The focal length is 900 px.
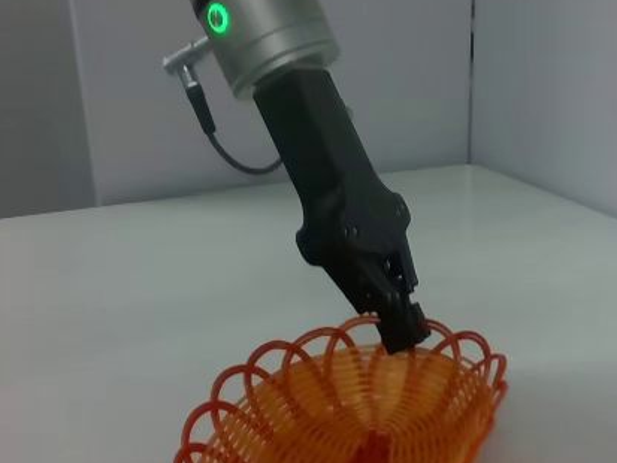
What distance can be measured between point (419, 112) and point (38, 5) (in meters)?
0.525

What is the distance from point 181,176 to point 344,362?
19.48 inches

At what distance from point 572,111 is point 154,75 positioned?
390 mm

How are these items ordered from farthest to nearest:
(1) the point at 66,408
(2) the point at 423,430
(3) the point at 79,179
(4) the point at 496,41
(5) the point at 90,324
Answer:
(3) the point at 79,179 > (4) the point at 496,41 > (5) the point at 90,324 > (1) the point at 66,408 > (2) the point at 423,430

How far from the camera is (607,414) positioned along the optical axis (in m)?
0.442

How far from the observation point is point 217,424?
40.3 centimetres

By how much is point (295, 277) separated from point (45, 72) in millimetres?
681

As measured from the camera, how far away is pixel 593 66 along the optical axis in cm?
78.2

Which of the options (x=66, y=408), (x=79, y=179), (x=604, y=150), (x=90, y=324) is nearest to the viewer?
(x=66, y=408)

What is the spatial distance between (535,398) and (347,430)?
107mm

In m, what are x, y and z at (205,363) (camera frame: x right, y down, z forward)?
(-0.059, 0.076, 0.520)

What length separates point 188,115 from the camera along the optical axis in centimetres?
89.2

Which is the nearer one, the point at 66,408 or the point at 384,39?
the point at 66,408

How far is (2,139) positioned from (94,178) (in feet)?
1.293

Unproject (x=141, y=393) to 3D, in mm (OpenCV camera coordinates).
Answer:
(-90, 87, 488)

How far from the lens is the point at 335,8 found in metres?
0.905

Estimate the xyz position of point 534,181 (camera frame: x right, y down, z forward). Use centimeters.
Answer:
(22.3, -5.0, 88.9)

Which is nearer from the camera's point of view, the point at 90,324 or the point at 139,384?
the point at 139,384

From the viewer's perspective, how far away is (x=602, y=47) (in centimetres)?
76.8

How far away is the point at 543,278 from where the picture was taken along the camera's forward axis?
63.0 cm

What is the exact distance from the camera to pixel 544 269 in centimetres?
65.1

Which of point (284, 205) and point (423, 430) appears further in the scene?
point (284, 205)

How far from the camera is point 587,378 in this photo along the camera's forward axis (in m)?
0.479
